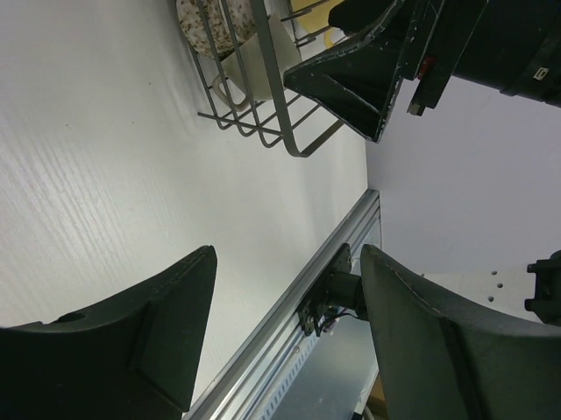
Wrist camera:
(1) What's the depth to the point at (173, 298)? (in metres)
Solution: 0.097 metres
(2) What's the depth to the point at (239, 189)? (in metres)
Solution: 0.396 metres
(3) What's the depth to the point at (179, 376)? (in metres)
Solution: 0.102 metres
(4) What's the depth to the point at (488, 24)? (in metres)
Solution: 0.175 metres
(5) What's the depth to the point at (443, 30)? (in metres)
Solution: 0.177 metres
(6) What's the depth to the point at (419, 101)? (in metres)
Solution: 0.214 metres
